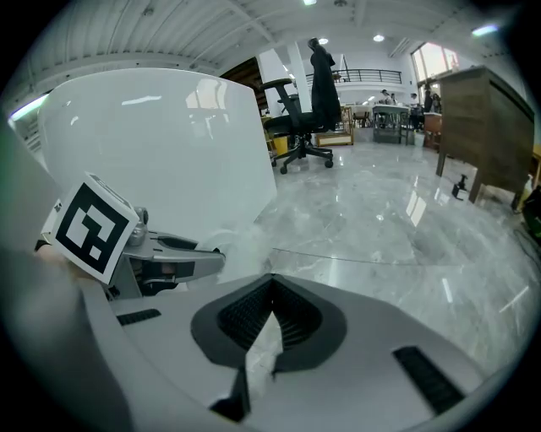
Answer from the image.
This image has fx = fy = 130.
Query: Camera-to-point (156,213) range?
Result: 21.9 cm
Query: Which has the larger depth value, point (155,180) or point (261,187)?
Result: point (261,187)
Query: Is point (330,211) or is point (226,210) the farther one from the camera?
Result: point (330,211)
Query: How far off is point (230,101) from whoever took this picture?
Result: 35.8 cm
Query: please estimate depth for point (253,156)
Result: 51.4 cm
